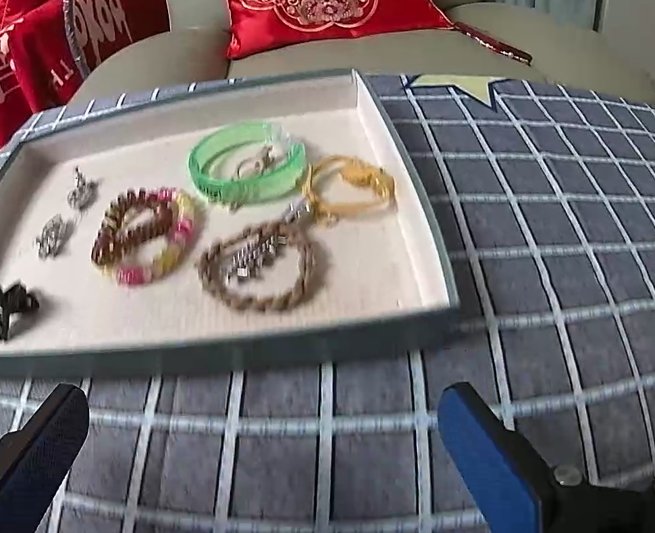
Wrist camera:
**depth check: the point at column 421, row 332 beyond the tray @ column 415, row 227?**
nope

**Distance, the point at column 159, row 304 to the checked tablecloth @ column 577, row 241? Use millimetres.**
roughly 240 mm

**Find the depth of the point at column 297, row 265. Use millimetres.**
roughly 211 mm

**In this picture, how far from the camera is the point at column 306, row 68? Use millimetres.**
roughly 581 mm

